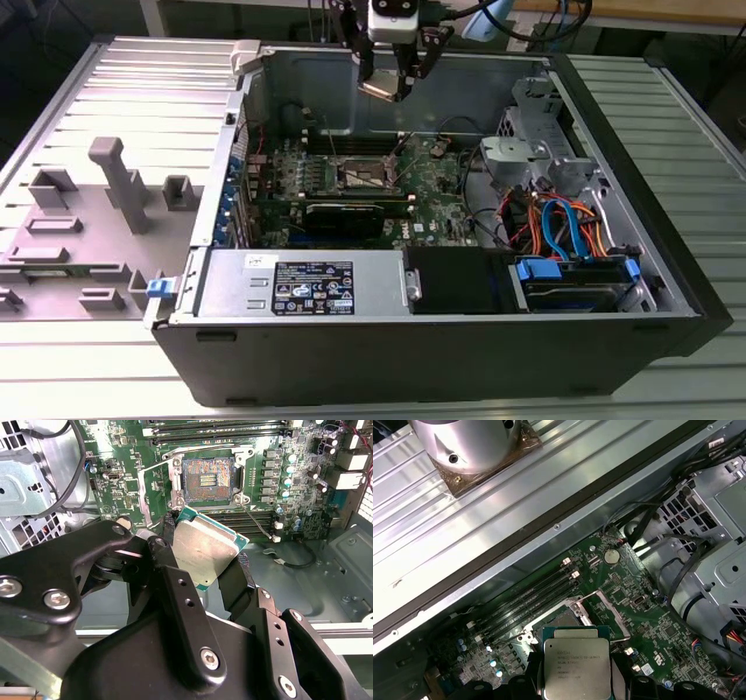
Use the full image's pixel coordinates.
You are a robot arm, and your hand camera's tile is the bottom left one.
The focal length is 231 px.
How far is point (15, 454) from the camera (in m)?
0.196
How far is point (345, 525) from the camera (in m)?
0.271
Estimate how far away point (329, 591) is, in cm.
24.2
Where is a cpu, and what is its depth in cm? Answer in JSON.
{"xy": [205, 550], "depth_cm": 14.4}
